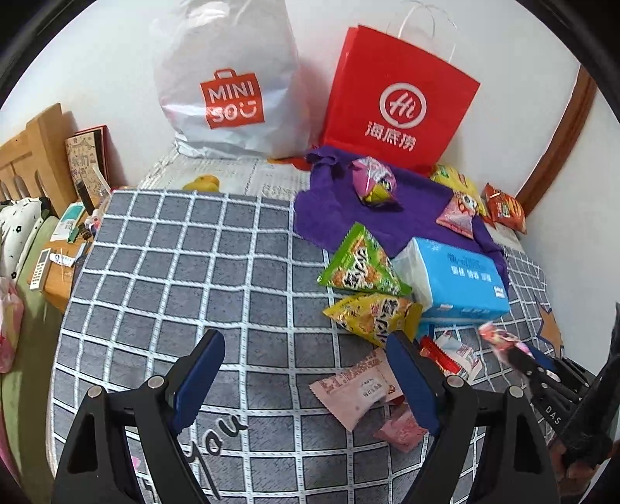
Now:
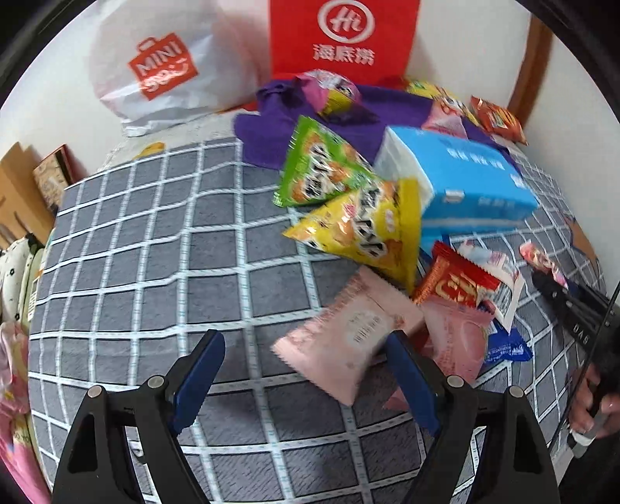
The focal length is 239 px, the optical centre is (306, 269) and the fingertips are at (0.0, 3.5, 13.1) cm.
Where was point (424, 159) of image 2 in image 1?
[433, 276]
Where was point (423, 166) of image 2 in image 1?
[431, 282]
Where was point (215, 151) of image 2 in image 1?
[270, 211]
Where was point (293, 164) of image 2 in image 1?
[340, 257]
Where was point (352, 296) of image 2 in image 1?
[368, 367]
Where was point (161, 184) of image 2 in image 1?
[219, 229]
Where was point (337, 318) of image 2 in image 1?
[356, 378]
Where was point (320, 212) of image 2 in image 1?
[353, 304]
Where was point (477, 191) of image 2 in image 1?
[462, 303]
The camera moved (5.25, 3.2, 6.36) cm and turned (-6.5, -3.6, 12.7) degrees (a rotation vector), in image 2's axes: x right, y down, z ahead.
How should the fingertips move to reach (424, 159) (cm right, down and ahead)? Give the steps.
Same point in image 1: (433, 276)
Lens distortion: too large to triangulate
Depth by eye ≈ 14.3 cm
Right of the camera ≈ 8.5 cm
Down from the camera ≈ -7.9 cm
Offset = (right, down, depth) − fingertips = (8.5, -7.9, 14.3) − (0.0, 3.5, 13.1) = (8.5, -11.4, 1.2) cm
Would the fingertips close on that exact spot? no
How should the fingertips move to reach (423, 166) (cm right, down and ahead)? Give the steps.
Same point in image 1: (431, 282)
Lens distortion: too large to triangulate
Depth by eye ≈ 14.0 cm
Right of the camera ≈ 8.2 cm
Down from the camera ≈ -7.2 cm
Offset = (right, down, depth) − fingertips = (8.2, -7.2, 14.0) − (0.0, 3.5, 13.1) = (8.2, -10.7, 0.9) cm
Would the fingertips close on that exact spot? no
